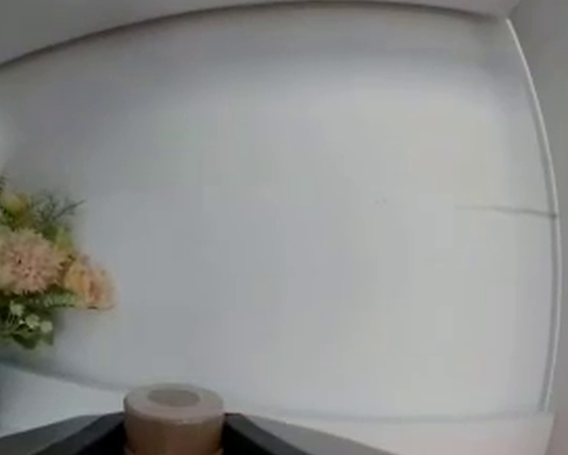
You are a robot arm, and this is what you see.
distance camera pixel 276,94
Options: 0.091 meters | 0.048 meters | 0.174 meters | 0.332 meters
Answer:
0.332 meters
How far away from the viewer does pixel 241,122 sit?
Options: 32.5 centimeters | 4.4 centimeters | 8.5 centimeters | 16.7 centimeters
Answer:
32.5 centimeters
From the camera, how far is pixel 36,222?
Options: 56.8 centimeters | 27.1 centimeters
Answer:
27.1 centimeters
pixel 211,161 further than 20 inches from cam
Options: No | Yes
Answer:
No
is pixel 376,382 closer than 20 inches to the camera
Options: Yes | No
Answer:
Yes
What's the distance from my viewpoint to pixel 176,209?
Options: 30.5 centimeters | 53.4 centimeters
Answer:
30.5 centimeters
